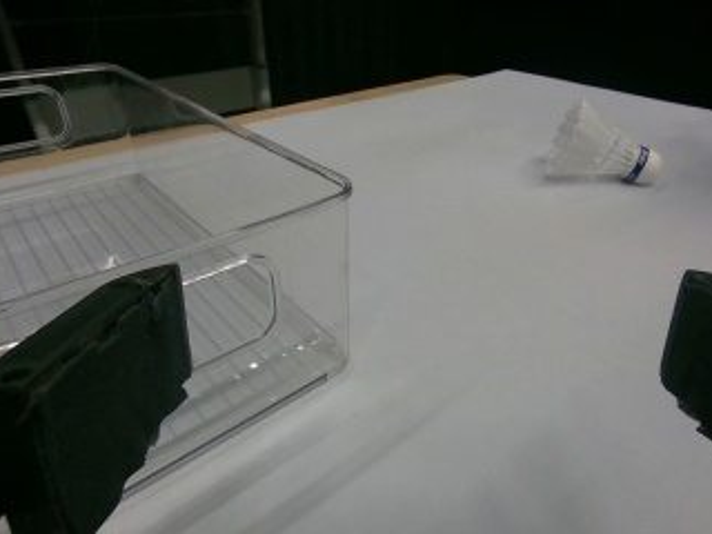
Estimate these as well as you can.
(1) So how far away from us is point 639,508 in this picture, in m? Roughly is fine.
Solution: 0.15
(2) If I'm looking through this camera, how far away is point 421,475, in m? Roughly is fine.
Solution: 0.16
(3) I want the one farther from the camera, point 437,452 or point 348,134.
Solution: point 348,134
